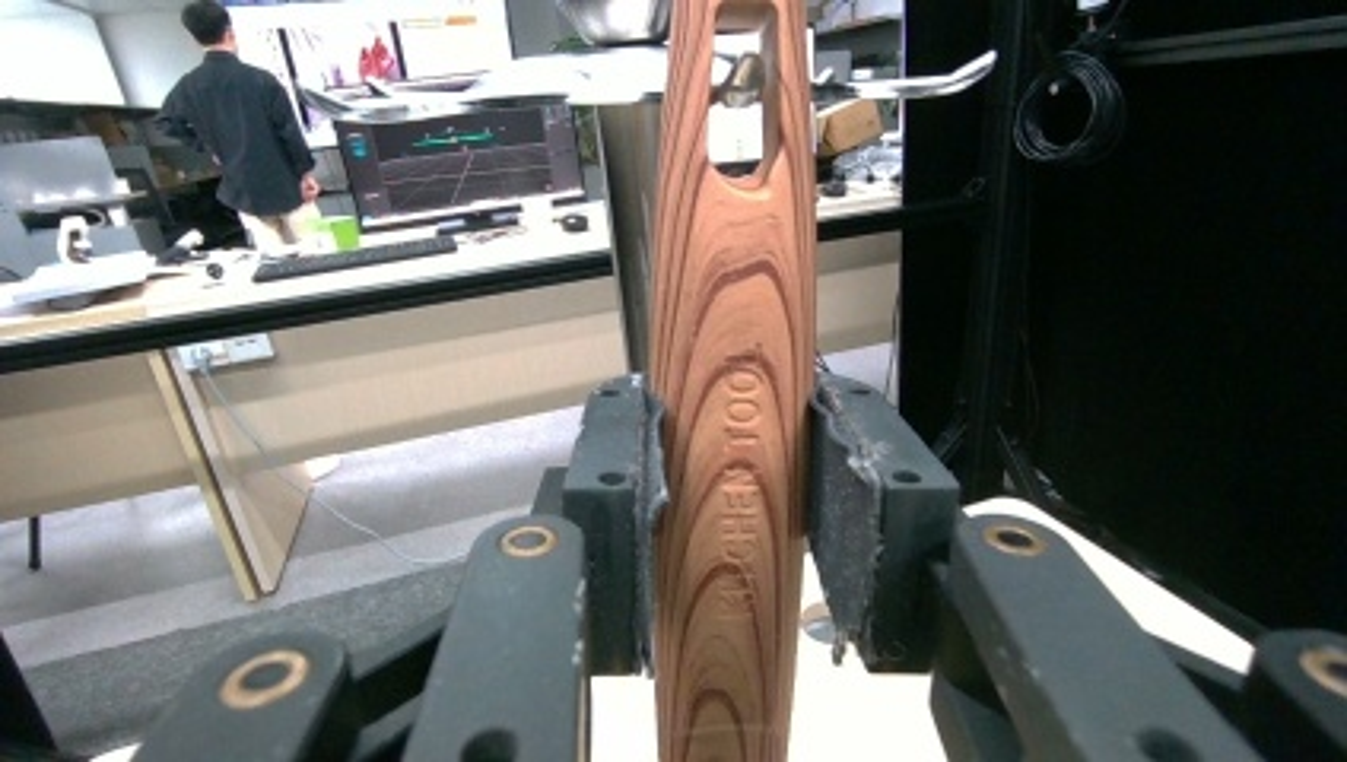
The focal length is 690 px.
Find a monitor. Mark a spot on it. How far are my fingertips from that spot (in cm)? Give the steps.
Where the fingertips would meet: pixel (736, 420), depth ~ 11.2 cm
Monitor: pixel (446, 166), depth ~ 167.7 cm
Forward = object depth - fingertip depth = 167.7 - 11.2 = 156.5 cm
Right of the fingertips ~ -55.8 cm
Down from the fingertips ~ -52.9 cm
Total distance = sqrt(forward**2 + right**2 + down**2) = sqrt(156.5**2 + (-55.8)**2 + (-52.9)**2) = 174.4 cm
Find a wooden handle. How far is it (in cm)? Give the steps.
Pixel: (732, 315)
Edge pixels: (652, 381), (811, 381)
Span in the image = 811 - 652 = 159 px
True span ~ 2.2 cm
Distance from the camera = focal length * true span / span in the image = 690 * 2.2 / 159 = 9.5 cm
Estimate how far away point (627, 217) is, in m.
0.149
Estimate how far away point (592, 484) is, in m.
0.078
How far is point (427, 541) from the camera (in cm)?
169.1
